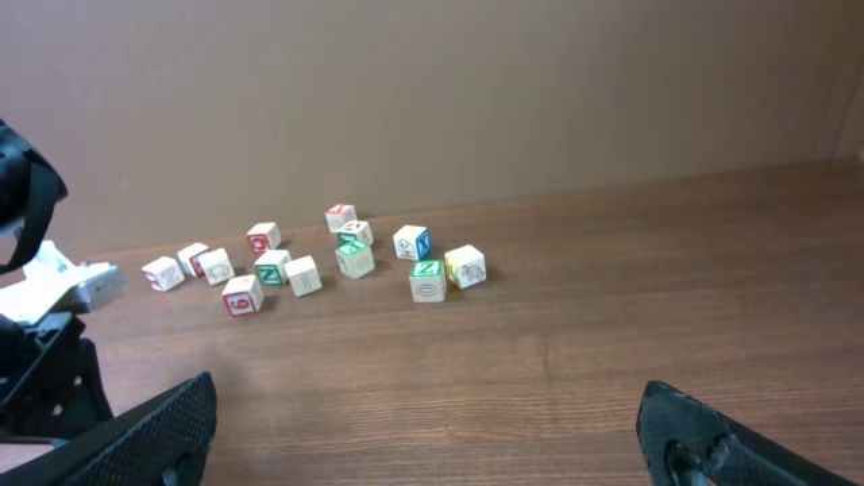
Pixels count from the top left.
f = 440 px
### Tell me if the baseball cube near column 463, row 261 would slide into a 70 mm opening without touching the sides. (yes/no)
yes

### Tell me if the green-faced cube near column 427, row 278 would slide into a 18 mm opening without touching the sides. (yes/no)
no

### what depth is the baseball cube near column 463, row 261 at
A rough figure will do.
437 mm

